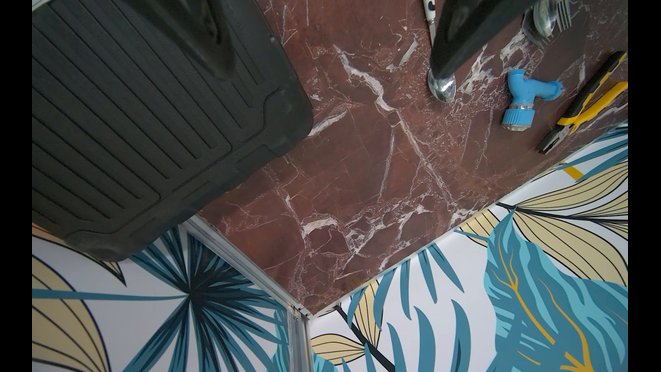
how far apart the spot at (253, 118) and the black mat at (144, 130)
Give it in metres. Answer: 0.090
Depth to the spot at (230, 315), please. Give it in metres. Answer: 0.351
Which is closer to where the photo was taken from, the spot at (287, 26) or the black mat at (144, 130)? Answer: black mat at (144, 130)
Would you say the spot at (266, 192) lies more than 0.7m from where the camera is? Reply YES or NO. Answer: NO
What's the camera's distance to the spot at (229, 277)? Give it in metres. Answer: 0.395
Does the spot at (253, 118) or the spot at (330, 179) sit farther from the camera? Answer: spot at (330, 179)
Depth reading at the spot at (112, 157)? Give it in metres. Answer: 0.181
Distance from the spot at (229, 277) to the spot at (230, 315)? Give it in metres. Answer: 0.066
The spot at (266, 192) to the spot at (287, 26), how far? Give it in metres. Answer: 0.198
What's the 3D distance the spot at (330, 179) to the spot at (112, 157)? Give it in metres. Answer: 0.238
